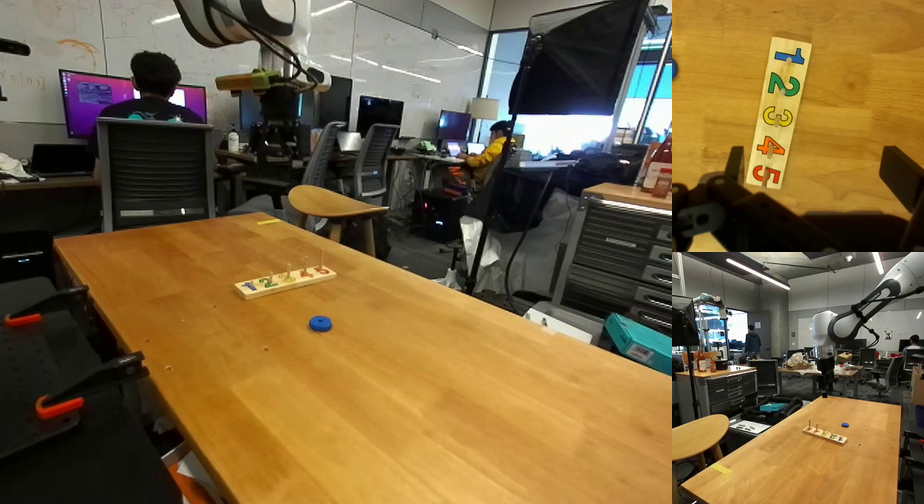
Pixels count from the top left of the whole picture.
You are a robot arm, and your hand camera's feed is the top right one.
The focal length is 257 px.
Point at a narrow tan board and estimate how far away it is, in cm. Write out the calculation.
Position in the image: (785, 105)
Edges: (764, 186), (792, 39)
Apparent size = sqrt((792 - 764)^2 + (186 - 39)^2) = 150 px
Actual size ≈ 22.0 cm
Depth = focal length * actual size / apparent size = 257 * 22.0 / 150 = 37.7 cm
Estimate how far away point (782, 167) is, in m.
0.392
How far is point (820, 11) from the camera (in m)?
0.334
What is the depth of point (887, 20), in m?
0.332
